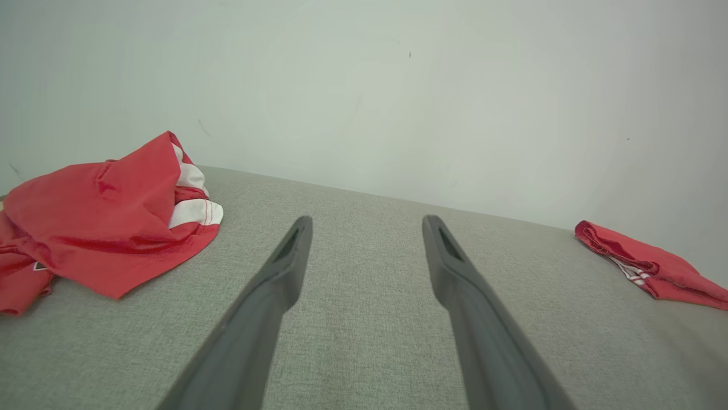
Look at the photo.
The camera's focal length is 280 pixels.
**Is point (586,354) or point (614,247) the nearer one?**
Point (586,354)

**Is point (662,353) or point (80,136) the nearer one?**
Point (662,353)

**Is point (348,195) or point (580,50) the nearer one?**
Point (348,195)

**Point (458,181) is how far from the camera, in centimeters?**
64cm

**Measure how far point (80,136) and point (586,354) are from each other. I need it in centimeters.**
89cm

